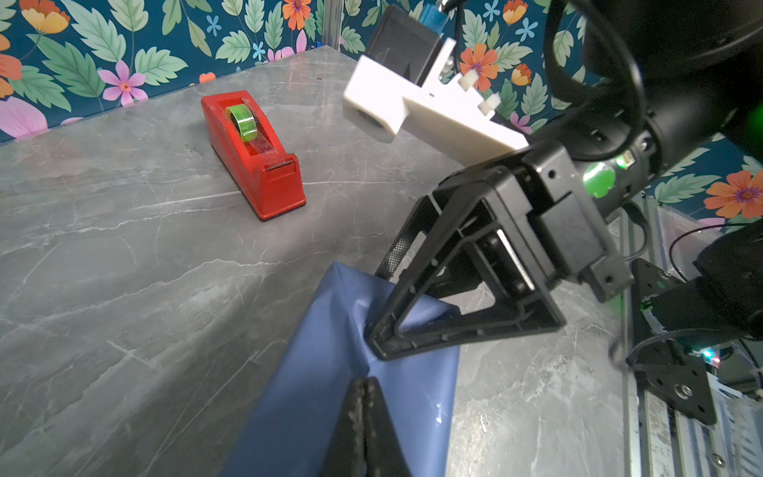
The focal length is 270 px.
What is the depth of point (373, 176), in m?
0.41
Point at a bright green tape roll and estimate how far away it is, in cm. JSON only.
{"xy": [239, 113], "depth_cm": 30.4}
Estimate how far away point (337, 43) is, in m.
0.69
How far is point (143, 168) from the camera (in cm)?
33.0
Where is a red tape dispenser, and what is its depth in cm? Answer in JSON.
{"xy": [263, 169], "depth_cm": 27.2}
